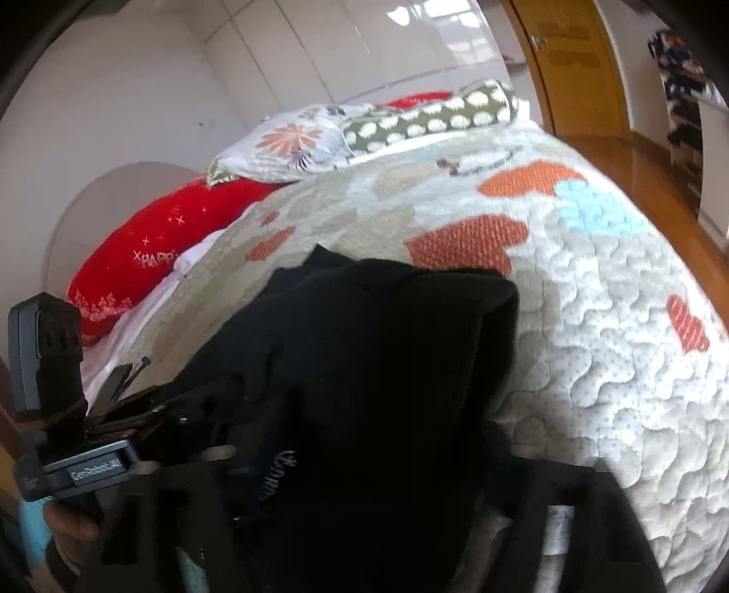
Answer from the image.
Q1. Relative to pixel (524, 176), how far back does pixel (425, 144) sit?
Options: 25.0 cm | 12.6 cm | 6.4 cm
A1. 25.0 cm

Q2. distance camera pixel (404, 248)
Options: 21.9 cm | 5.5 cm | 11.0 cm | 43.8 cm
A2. 21.9 cm

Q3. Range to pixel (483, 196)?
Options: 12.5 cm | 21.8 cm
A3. 21.8 cm

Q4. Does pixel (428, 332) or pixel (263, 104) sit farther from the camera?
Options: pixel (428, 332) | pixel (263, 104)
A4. pixel (263, 104)

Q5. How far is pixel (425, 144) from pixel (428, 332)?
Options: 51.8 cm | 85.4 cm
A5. 51.8 cm

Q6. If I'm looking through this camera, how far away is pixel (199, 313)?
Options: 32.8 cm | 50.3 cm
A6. 32.8 cm

